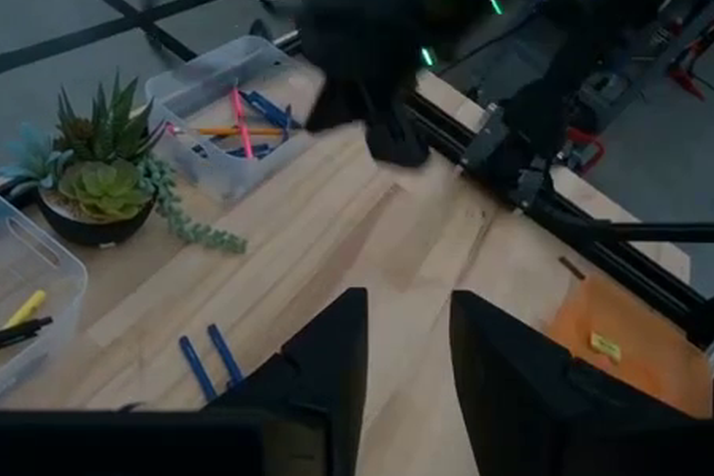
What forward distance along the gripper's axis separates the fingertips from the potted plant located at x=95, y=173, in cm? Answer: around 33.2 cm
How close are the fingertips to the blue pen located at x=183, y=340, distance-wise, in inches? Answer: around 15.7 in
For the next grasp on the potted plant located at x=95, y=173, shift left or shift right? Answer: left
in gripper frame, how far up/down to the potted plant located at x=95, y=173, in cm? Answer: 5.0 cm down
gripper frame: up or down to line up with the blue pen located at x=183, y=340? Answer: down
